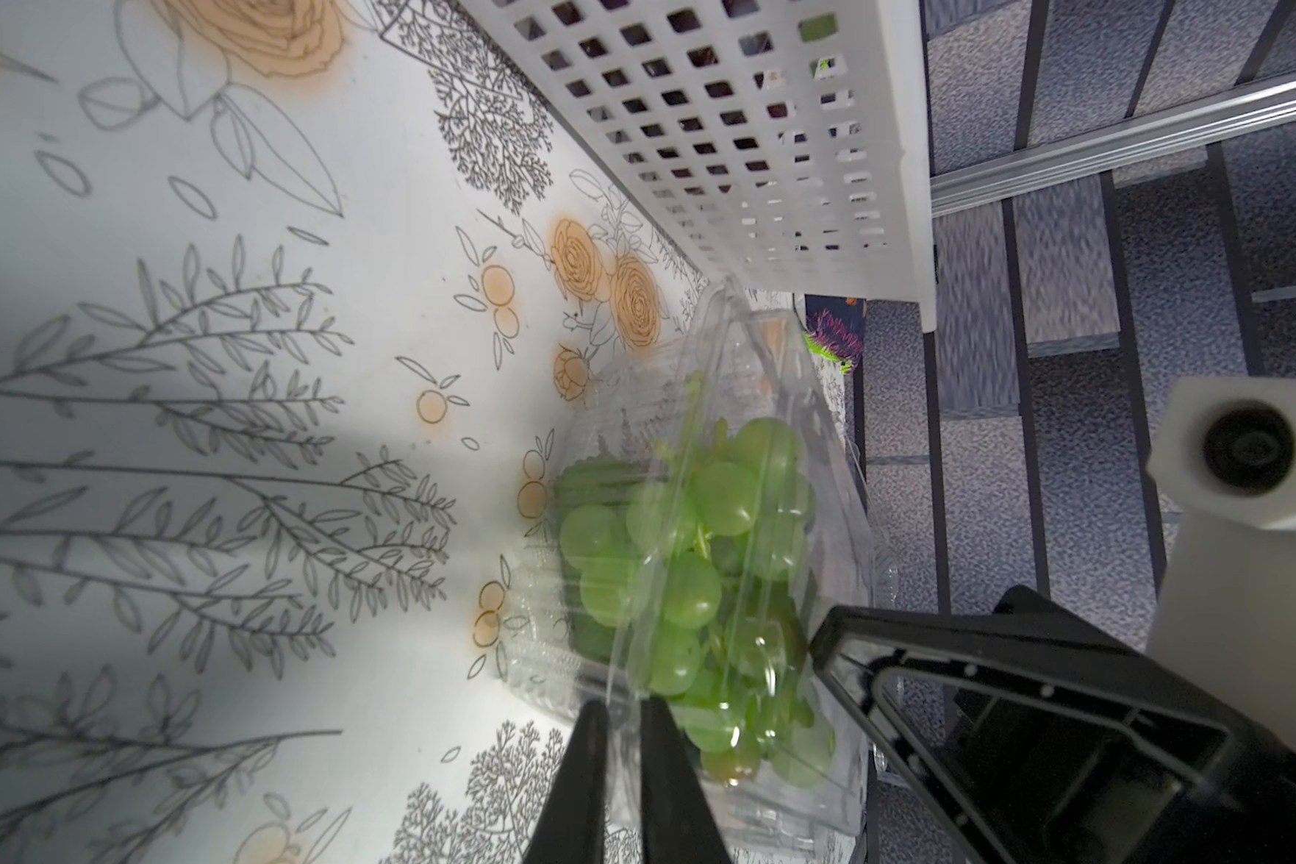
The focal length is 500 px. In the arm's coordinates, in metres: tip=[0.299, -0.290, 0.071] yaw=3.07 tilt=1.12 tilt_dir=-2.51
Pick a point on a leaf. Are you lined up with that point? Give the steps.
Leaf: at (288, 163)
Spot straight below the gripper: (437, 674)
Error right in the picture ≈ -0.045 m
Error up in the picture ≈ 0.104 m
Picture right, in the arm's axes = (cos(yaw), sin(yaw)) = (cos(3.07), sin(3.07)) = (-0.997, 0.072)
Picture up, in the arm's axes = (-sin(yaw), cos(yaw)) = (-0.072, -0.997)
Move = error right × picture right + error up × picture up = -0.045 × (-0.997, 0.072) + 0.104 × (-0.072, -0.997) = (0.037, -0.107) m
Goal = tip + move = (0.299, -0.290) + (0.037, -0.107) = (0.336, -0.397) m
Distance to move = √(0.037² + (-0.107)²) = 0.113 m
Lined up (within 0.02 m)? 0.113 ≥ 0.02, so no
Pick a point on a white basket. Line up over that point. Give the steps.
White basket: at (753, 123)
Spot straight below the gripper: (437, 674)
Error right in the picture ≈ 0.041 m
Error up in the picture ≈ 0.139 m
Picture right, in the arm's axes = (cos(yaw), sin(yaw)) = (cos(3.07), sin(3.07)) = (-0.997, 0.072)
Picture up, in the arm's axes = (-sin(yaw), cos(yaw)) = (-0.072, -0.997)
Move = error right × picture right + error up × picture up = 0.041 × (-0.997, 0.072) + 0.139 × (-0.072, -0.997) = (-0.051, -0.136) m
Goal = tip + move = (0.299, -0.290) + (-0.051, -0.136) = (0.248, -0.426) m
Distance to move = √((-0.051)² + (-0.136)²) = 0.145 m
Lined up to begin with (within 0.02 m)? 0.145 ≥ 0.02, so no
